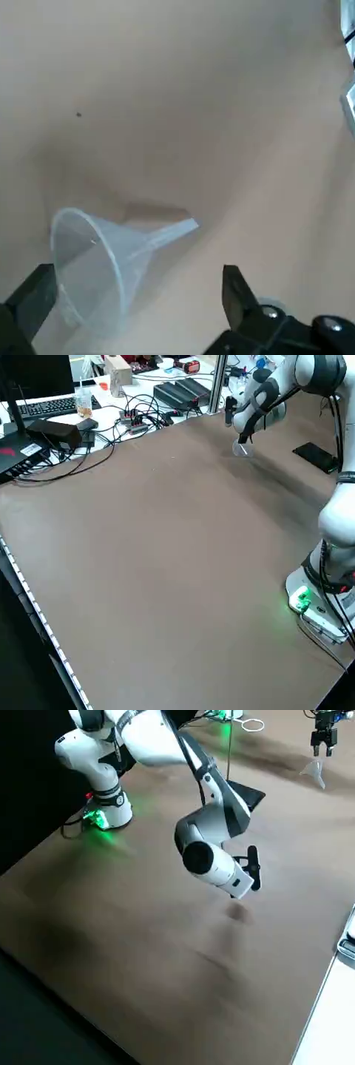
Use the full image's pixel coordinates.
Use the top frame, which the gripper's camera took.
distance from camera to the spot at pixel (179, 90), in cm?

25.7

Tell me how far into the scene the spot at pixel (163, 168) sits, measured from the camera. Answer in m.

0.261

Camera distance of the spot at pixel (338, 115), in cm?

39.2

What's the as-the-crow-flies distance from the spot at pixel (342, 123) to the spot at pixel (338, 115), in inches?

0.7

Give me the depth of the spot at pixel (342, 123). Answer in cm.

40.0

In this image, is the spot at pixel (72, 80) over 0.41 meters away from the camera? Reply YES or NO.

NO

